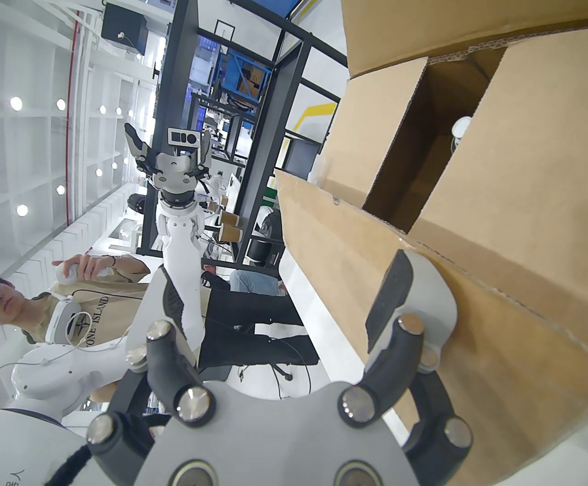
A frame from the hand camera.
Prompt: What's the camera depth reading for the spot at pixel column 171, row 30 (inches)? Format: JSON
Response: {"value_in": 19.4}

Prompt: What is the distance between the camera and the spot at pixel column 510, row 168 (inches)? Format: JSON
Response: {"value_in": 4.3}

Prompt: Tell me how far into the scene the spot at pixel column 389, row 277 sits, measured from the camera. In inches, please. Format: JSON
Response: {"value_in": 3.6}

Prompt: how far away is the spot at pixel column 203, row 290 from the spot at pixel column 171, row 30
In inches, please. Format: JSON
Response: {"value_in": 32.7}

Prompt: Say the depth of the spot at pixel column 203, row 290. In inches, please. Format: JSON
Response: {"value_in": 35.8}

Prompt: The spot at pixel column 117, row 400 nearer to the lens than the spot at pixel column 100, row 359? Format: JSON
Response: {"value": true}

Prompt: I want to know how far the spot at pixel column 181, row 358 is from the camera. In inches, please. Format: JSON
Response: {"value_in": 2.9}

Prompt: Estimate, in the real 3D scene, the distance from the spot at pixel column 389, row 277 to the spot at pixel column 181, row 358. In inches, please. Format: JSON
Response: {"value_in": 3.3}

